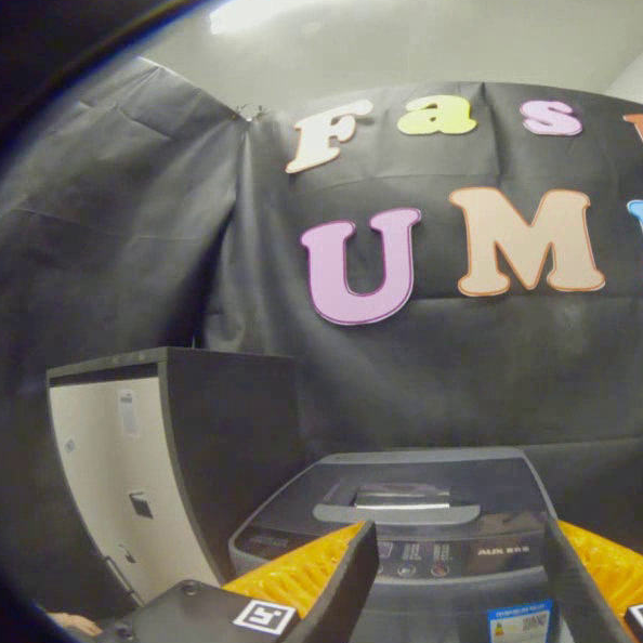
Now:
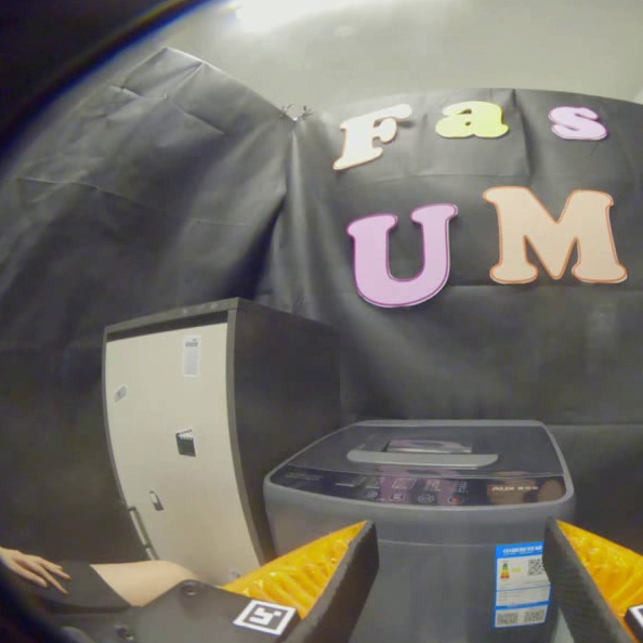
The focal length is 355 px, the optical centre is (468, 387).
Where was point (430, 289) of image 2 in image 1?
[393, 304]
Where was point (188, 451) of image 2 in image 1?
[145, 513]
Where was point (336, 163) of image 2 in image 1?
[289, 166]
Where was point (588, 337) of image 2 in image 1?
[565, 349]
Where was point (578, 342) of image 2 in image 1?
[555, 356]
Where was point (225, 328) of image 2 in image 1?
[157, 383]
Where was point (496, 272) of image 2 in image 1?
[464, 283]
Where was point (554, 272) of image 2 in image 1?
[528, 281]
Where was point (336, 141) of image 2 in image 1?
[290, 142]
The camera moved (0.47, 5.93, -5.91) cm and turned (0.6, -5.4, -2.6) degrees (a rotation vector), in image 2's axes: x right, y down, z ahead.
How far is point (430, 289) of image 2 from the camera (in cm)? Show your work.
Same point in image 1: (393, 304)
Lens distortion: too large to triangulate
Depth by eye ≈ 79.3 cm
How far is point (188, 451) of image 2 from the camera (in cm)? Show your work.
Same point in image 1: (145, 513)
Lens distortion: too large to triangulate
Depth by eye ≈ 33.6 cm
